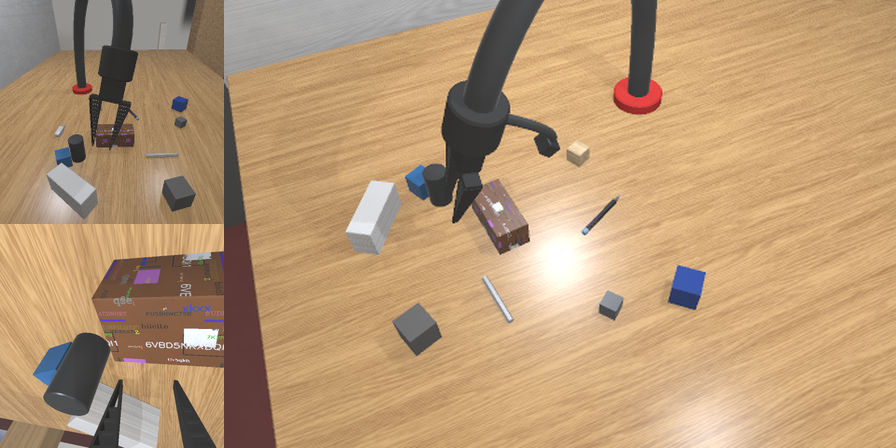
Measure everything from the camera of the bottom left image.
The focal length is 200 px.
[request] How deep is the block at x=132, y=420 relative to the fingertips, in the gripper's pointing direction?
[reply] About 3.6 cm along the axis.
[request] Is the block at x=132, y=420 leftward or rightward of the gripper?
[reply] Left, as far as I can tell.
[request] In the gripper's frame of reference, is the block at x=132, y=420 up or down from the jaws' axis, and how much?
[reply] Approximately 9.5 cm down.
